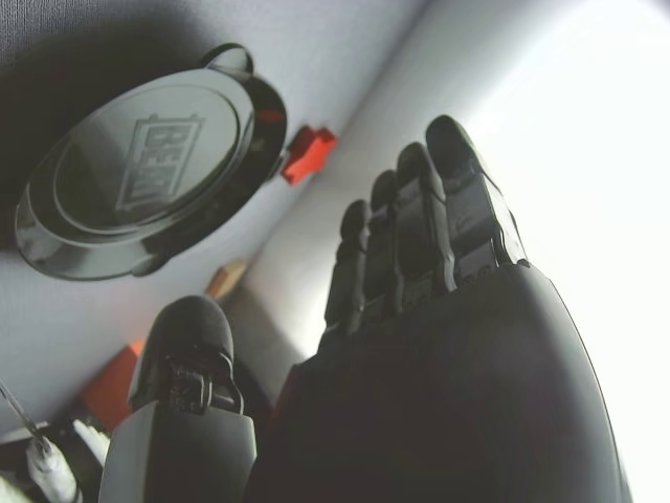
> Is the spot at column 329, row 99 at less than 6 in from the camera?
no
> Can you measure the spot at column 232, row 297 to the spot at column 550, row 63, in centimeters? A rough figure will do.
~49 cm
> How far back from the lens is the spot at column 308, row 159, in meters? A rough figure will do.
~0.31 m
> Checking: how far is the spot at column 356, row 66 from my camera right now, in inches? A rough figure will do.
~11 in
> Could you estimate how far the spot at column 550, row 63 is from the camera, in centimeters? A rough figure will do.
~30 cm
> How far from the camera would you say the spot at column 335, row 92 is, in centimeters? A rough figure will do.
~29 cm
